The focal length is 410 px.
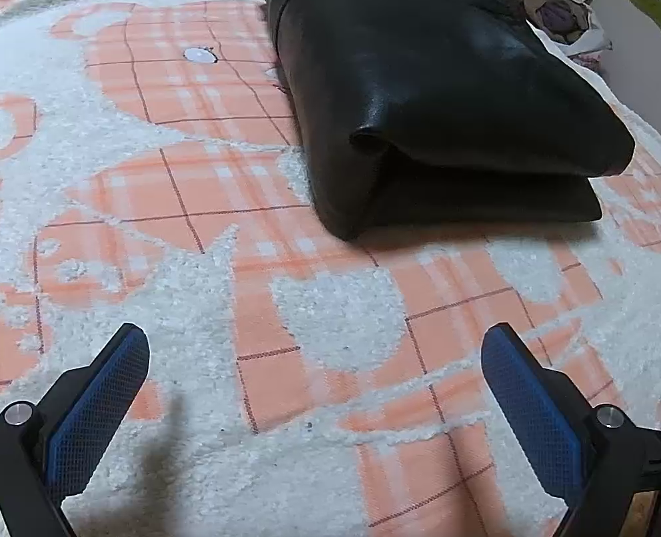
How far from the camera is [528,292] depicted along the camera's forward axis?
207 mm

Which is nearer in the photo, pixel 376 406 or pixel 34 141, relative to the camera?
pixel 376 406

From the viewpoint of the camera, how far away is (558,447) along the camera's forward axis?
70 millimetres

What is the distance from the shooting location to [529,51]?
190 millimetres

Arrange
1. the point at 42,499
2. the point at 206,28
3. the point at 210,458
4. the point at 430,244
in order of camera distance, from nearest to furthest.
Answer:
the point at 42,499, the point at 210,458, the point at 430,244, the point at 206,28

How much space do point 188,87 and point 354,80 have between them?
138mm

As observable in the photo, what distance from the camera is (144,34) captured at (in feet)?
0.880

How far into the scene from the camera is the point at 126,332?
10.1 centimetres

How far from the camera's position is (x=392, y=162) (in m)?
0.172

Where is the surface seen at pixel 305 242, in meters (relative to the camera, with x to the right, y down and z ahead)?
(-0.012, -0.012, 0.192)

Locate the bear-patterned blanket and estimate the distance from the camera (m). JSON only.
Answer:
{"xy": [47, 206], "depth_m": 0.162}

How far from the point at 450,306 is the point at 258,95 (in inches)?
7.09

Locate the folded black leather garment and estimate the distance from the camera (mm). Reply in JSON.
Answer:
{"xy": [440, 86], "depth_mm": 161}

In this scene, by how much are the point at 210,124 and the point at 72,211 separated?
0.099 m

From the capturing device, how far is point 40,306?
0.137 m

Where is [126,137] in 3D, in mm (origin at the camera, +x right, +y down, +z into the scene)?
(-115, -71, 201)

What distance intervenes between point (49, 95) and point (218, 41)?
14.5 cm

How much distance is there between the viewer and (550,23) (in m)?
1.190
